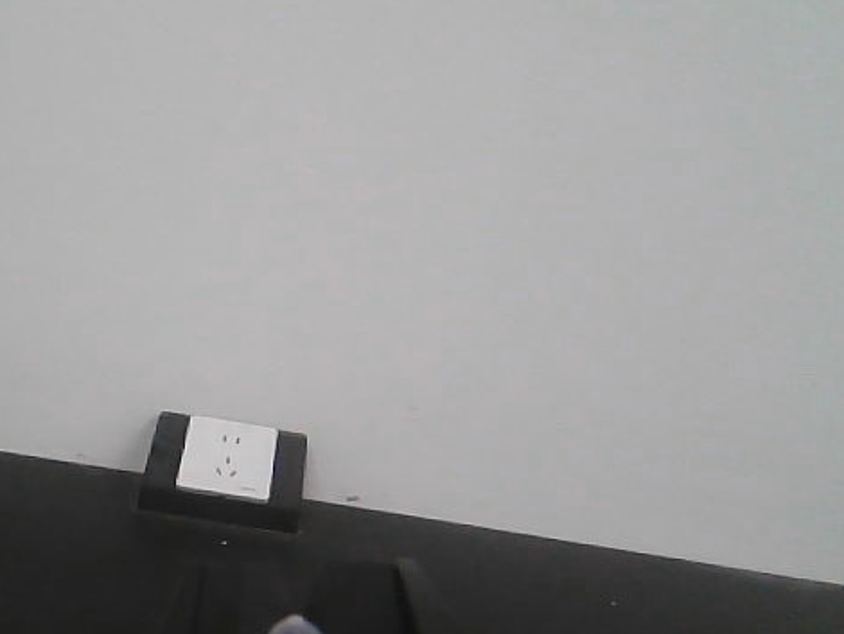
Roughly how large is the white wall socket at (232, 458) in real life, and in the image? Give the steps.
True size ≈ 8.4 cm
Edge pixels: (183, 450), (271, 465)
Size in pixels = √((271 − 183)² + (465 − 450)²) = 89 px
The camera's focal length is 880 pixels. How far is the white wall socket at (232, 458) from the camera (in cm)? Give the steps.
Depth = focal length × true size ÷ size in pixels = 880 × 8.4 ÷ 89 = 83.1 cm
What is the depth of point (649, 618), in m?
0.767
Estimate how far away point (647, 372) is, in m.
0.861
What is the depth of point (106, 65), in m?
0.784
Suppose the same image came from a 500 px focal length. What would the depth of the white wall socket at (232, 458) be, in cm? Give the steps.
Depth = focal length × true size ÷ size in pixels = 500 × 8.4 ÷ 89 = 47.2 cm
